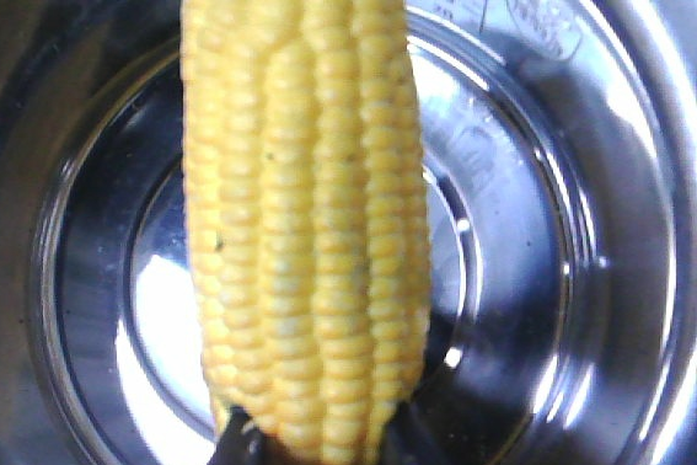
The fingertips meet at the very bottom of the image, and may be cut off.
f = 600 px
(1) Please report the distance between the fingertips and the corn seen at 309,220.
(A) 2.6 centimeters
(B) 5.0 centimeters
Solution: B
